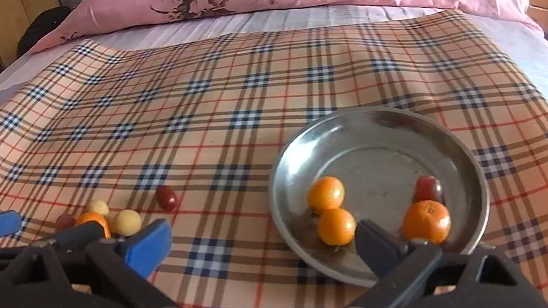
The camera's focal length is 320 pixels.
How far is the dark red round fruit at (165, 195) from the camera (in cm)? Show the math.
Physical size ≈ 3.0 cm
Edges: (160, 185), (173, 211)
Apparent size = √((173 - 160)² + (211 - 185)²) = 29 px
Depth = focal length × physical size / apparent size = 320 × 3.0 / 29 = 33.1 cm
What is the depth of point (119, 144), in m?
0.43
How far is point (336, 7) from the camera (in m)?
0.75
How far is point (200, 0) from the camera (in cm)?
77.8
